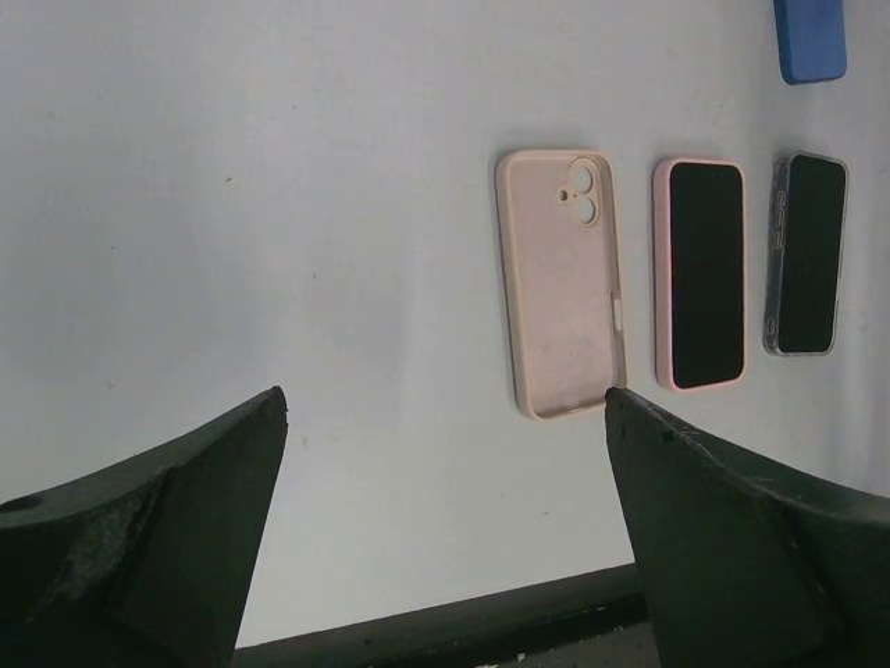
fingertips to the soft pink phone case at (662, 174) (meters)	0.26
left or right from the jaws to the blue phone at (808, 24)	right
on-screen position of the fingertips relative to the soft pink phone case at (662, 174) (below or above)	below
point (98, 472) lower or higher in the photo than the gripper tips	lower
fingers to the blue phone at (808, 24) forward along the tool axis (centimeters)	34
